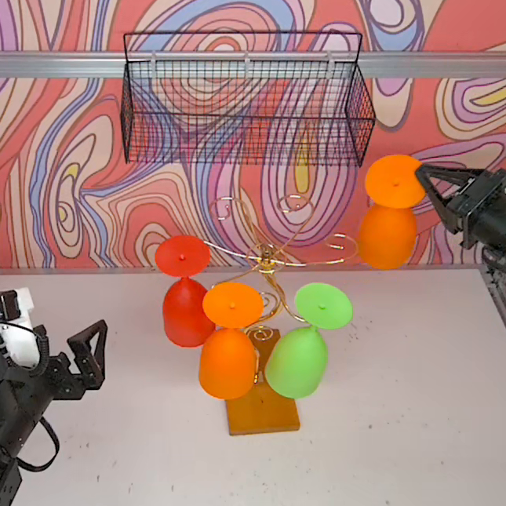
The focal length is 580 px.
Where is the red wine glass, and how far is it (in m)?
(187, 256), 0.786 m
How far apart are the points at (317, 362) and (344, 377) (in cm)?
29.1
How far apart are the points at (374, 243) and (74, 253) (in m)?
0.68
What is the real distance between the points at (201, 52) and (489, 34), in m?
0.47
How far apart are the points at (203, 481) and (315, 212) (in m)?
0.59
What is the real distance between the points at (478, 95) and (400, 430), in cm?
59.9
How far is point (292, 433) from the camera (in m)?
0.99
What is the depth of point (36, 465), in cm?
62.5
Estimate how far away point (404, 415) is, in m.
1.02
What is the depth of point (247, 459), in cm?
96.5
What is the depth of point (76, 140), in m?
1.05
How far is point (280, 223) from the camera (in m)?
1.21
